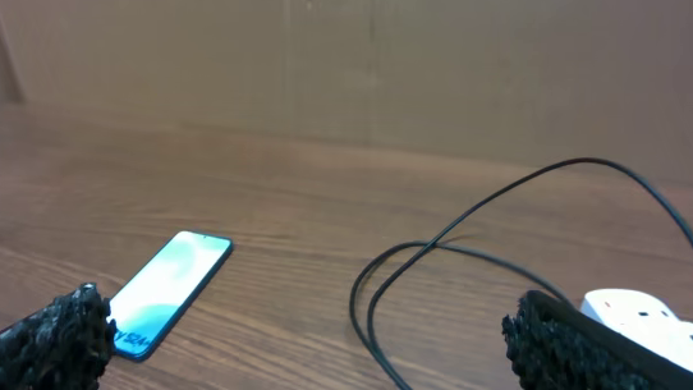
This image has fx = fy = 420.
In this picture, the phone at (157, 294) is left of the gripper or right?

Left.

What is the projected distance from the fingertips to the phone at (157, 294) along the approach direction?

24 centimetres.

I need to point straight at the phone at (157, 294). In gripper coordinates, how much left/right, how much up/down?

Left 16 centimetres, then down 22 centimetres.

